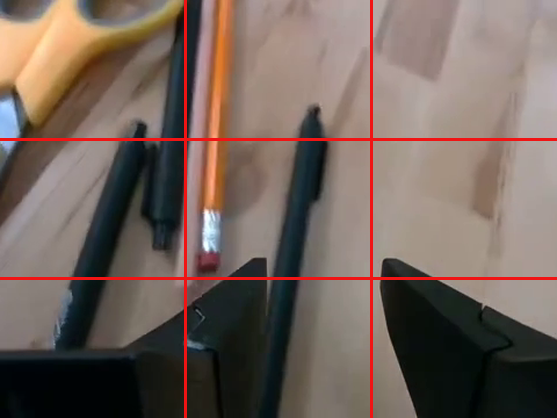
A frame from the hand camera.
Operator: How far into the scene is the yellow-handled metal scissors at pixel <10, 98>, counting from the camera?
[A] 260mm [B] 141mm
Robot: B
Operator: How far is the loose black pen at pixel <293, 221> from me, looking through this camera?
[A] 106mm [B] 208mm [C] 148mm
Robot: C
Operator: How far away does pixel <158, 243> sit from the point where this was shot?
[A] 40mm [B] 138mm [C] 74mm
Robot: B
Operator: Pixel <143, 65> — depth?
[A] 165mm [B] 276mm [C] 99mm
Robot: A
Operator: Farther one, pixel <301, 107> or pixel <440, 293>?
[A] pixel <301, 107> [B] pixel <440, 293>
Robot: A
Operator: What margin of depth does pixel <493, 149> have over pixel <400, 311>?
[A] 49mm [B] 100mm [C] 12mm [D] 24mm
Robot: B
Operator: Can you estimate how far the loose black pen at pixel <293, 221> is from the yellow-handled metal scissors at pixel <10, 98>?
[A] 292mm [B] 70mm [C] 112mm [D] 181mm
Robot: C
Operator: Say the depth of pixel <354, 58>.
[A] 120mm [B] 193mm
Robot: B
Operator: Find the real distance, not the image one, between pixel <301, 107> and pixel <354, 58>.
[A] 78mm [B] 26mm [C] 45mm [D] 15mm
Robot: C
